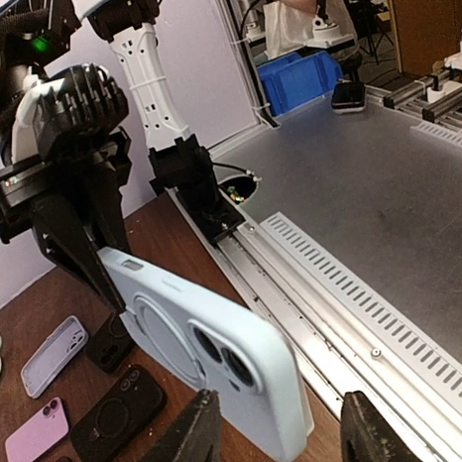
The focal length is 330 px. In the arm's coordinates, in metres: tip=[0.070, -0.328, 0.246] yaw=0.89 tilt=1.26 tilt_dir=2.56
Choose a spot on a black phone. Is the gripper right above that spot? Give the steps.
Black phone: pixel (135, 400)
Going straight down, the gripper lands at: (282, 407)
Error right in the image ≈ -0.249 m
Error up in the image ≈ 0.082 m
Image right, in the arm's axes = (cos(yaw), sin(yaw)) = (cos(0.89), sin(0.89)) = (0.629, 0.777)
Image up, in the arm's axes = (-sin(yaw), cos(yaw)) = (-0.777, 0.629)
Move = error right · image right + error up · image up = -0.249 · (0.629, 0.777) + 0.082 · (-0.777, 0.629) = (-0.220, -0.142) m
Target = tip + move = (0.070, -0.328) + (-0.220, -0.142) = (-0.150, -0.470) m
Length of the move = √((-0.220)² + (-0.142)²) = 0.262 m
Lined up (within 0.02 m)? 0.262 ≥ 0.02, so no
